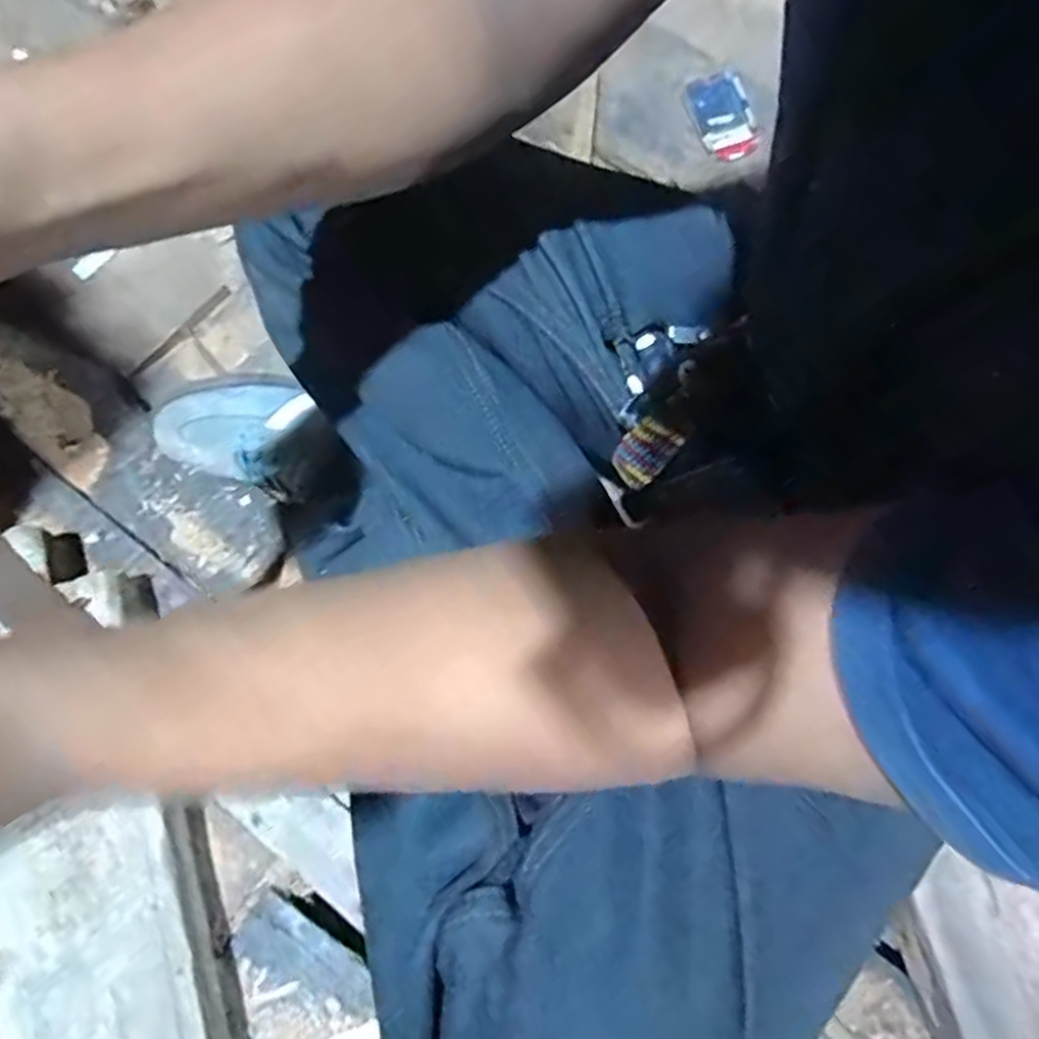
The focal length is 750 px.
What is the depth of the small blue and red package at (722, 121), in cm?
77.8
